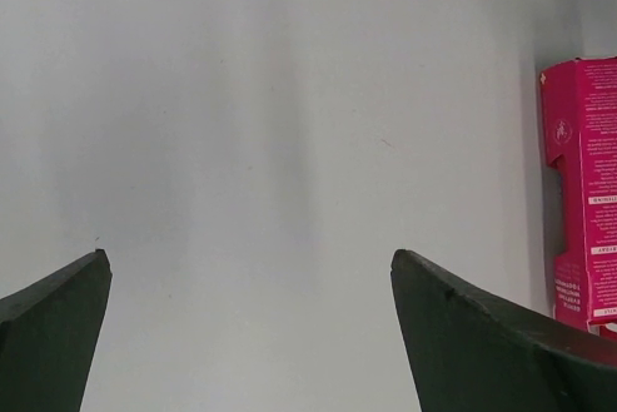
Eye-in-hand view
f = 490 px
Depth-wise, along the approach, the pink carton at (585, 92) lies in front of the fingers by 14.6 centimeters.
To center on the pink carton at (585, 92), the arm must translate right.
